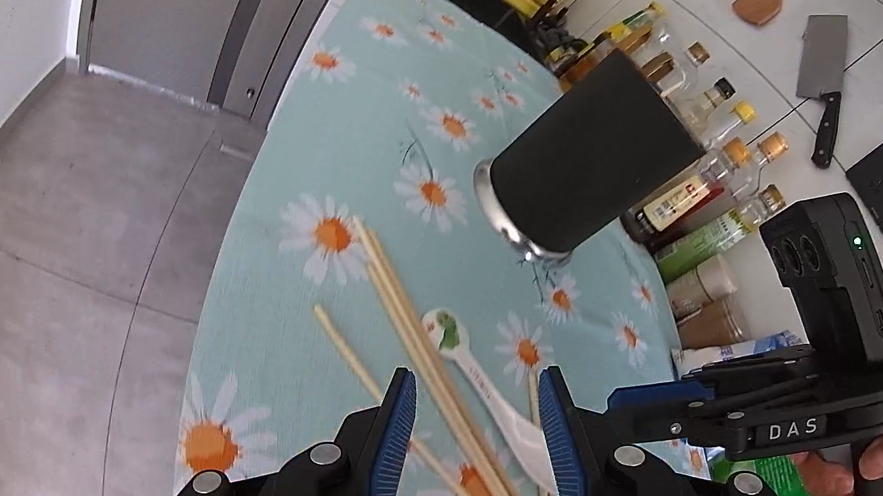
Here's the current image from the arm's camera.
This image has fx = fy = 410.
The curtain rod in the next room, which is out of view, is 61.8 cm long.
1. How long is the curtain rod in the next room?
The curtain rod is 61.8 cm long.
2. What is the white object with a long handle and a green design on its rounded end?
It is a spoon.
3. How wide is the black utensil holder at (590, 168), for grasping purposes?
10 centimeters.
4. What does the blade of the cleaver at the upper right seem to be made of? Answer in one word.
Metal
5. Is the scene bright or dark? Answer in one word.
Bright
